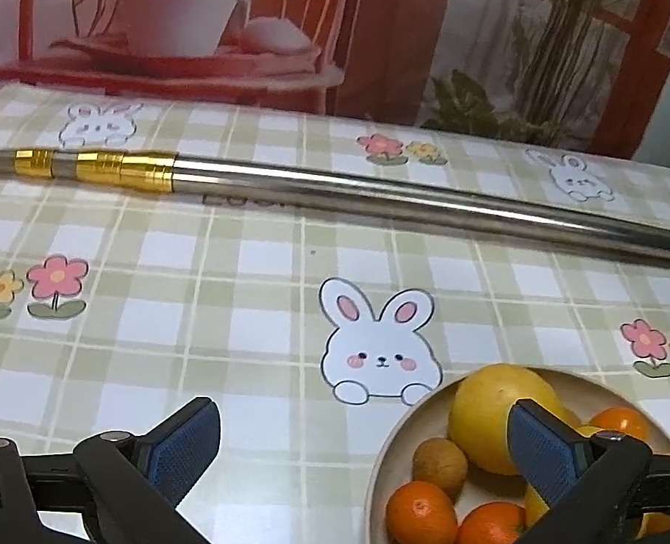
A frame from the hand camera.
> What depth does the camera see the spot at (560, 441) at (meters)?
0.106 meters
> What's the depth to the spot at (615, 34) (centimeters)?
64.8 centimeters
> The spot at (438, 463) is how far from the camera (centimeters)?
24.1 centimeters
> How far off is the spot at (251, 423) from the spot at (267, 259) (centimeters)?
12.2 centimeters
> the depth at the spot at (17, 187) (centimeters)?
37.4 centimeters
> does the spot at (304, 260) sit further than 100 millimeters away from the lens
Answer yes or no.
yes
